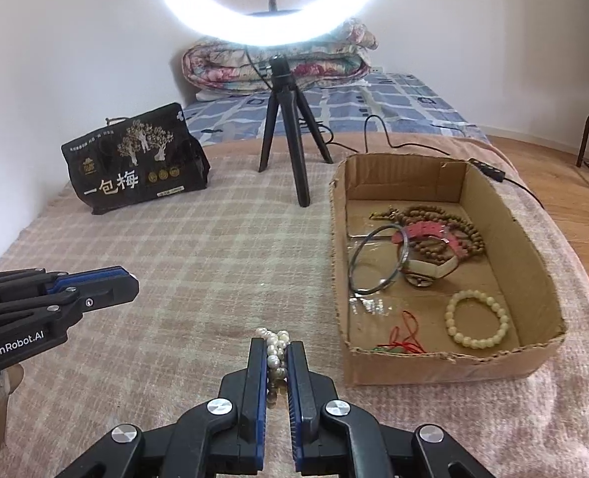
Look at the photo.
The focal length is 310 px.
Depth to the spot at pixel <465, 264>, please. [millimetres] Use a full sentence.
In this image, the depth of the spot at pixel <465, 264> is roughly 278 millimetres.
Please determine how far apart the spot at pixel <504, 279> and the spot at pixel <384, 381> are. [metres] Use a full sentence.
The Euclidean distance from the spot at pixel <504, 279> to the spot at pixel <384, 381> measures 0.17 metres.
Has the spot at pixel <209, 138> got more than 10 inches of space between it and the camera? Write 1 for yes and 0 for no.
1
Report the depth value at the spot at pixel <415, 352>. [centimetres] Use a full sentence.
The camera sees the spot at pixel <415, 352> at a depth of 20 centimetres.
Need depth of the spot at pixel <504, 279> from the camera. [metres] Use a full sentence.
The depth of the spot at pixel <504, 279> is 0.24 metres.
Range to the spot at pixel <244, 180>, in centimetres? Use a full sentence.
Seen from the camera, the spot at pixel <244, 180> lies at a depth of 47 centimetres.
